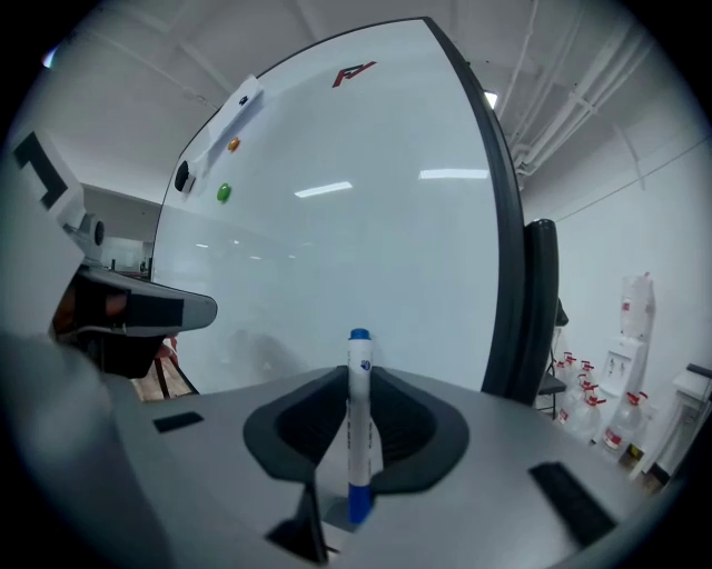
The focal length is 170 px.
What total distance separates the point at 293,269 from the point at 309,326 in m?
0.054

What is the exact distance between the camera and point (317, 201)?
0.142 m

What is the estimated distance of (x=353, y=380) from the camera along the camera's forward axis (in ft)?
0.345

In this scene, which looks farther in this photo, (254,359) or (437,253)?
(254,359)

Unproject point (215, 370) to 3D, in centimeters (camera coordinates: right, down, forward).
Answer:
(-23.4, 13.9, 20.5)

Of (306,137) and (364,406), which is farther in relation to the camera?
(306,137)

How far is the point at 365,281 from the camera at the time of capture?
0.406 feet

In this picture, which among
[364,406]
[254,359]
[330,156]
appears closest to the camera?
[364,406]

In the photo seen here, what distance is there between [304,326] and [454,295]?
0.121 meters

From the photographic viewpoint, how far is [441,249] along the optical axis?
107 millimetres

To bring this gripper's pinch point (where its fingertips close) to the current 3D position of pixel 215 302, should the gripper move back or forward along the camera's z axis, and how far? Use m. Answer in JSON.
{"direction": "forward", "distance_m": 0.021}

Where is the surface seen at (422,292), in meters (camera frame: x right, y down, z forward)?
(0.042, 0.005, 0.110)

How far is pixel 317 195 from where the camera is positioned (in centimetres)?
14.2

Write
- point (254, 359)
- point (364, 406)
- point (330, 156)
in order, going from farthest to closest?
1. point (254, 359)
2. point (330, 156)
3. point (364, 406)

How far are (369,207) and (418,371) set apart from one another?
5.04 inches

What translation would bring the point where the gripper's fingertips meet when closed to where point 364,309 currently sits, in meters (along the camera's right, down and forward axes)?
(0.010, -0.035, 0.017)

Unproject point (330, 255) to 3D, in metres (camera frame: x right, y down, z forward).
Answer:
(-0.024, -0.024, 0.135)

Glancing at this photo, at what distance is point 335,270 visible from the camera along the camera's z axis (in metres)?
0.133

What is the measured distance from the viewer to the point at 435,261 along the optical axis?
0.353 ft

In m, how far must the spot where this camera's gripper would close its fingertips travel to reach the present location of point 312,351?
0.047

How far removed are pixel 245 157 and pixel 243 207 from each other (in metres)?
0.105

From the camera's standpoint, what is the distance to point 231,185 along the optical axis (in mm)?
203

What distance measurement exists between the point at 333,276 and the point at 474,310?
0.346 feet

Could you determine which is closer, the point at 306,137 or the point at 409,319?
the point at 409,319

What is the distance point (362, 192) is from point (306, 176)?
69 mm

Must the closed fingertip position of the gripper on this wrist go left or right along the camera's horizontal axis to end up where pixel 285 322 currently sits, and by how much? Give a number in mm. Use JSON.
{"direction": "left", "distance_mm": 64}

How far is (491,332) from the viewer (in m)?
0.093
